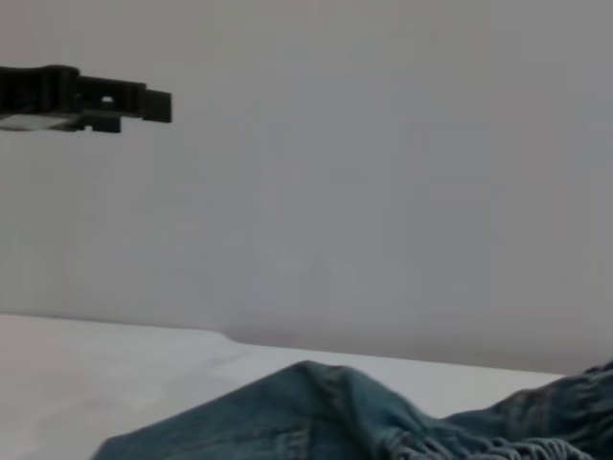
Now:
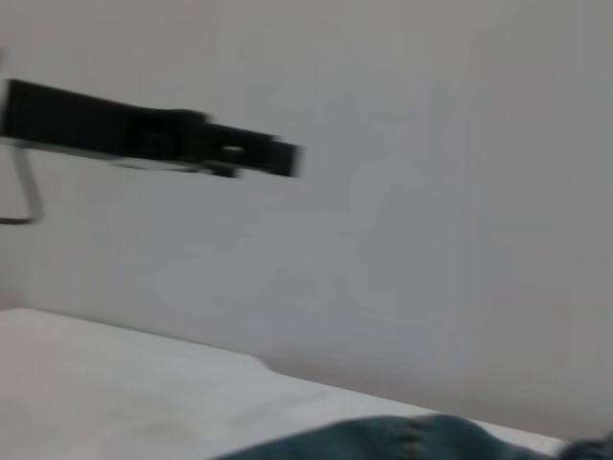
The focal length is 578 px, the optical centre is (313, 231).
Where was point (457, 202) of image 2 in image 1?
[385, 167]
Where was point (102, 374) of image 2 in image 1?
[68, 362]
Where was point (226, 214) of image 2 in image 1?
[174, 200]
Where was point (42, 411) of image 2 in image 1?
[14, 400]
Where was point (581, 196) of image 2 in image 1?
[491, 152]
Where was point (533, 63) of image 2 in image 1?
[439, 36]
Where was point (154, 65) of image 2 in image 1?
[89, 62]
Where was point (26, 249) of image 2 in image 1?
out of view
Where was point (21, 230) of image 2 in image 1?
out of view
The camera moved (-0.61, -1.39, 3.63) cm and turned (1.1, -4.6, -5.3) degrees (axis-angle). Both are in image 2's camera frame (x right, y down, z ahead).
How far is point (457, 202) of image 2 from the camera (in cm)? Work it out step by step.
Same point in image 1: (385, 167)
Lens distortion: small
Corrected for the turn = (385, 167) rotated by (-1.1, 4.6, 5.3) degrees = (438, 187)
Shift in x = 438 - 457 = -19 px
Pixels from centre = 438 - 313 = 125 px
Depth = (focal length * move right - pixels from centre * move ahead) / shift = (578 * (-0.61) - 125 * 3.63) / (-19) = (-352.58 - 453.75) / (-19) = -806.33 / (-19) = 42.4 cm
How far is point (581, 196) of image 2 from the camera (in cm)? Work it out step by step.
Same point in image 1: (491, 152)
Lens distortion: small
Corrected for the turn = (491, 152) rotated by (-1.1, 4.6, 5.3) degrees = (549, 181)
Shift in x = 549 - 581 = -32 px
Pixels from centre = 549 - 313 = 236 px
Depth = (focal length * move right - pixels from centre * move ahead) / shift = (578 * (-0.61) - 236 * 3.63) / (-32) = (-352.58 - 856.68) / (-32) = -1209.26 / (-32) = 37.8 cm
